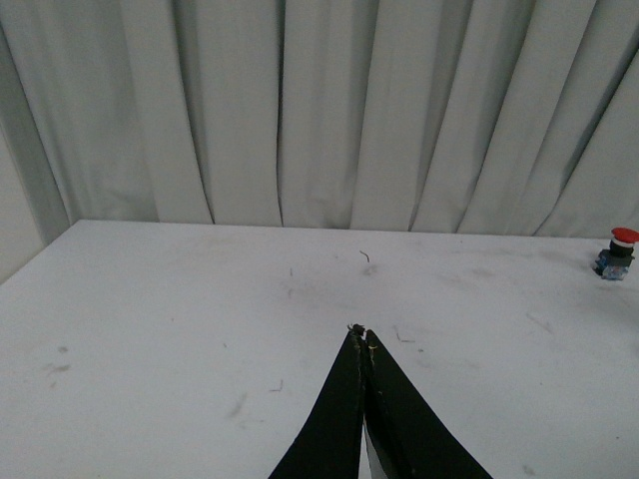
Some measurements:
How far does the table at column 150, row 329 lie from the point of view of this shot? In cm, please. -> about 48.4 centimetres
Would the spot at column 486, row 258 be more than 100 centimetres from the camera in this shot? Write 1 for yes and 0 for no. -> 0
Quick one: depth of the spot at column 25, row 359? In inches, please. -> about 17.2 inches
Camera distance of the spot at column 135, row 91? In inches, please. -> about 21.7 inches
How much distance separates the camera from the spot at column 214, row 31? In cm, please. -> about 51.1 centimetres
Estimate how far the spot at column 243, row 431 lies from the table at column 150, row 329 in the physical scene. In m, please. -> about 0.190 metres
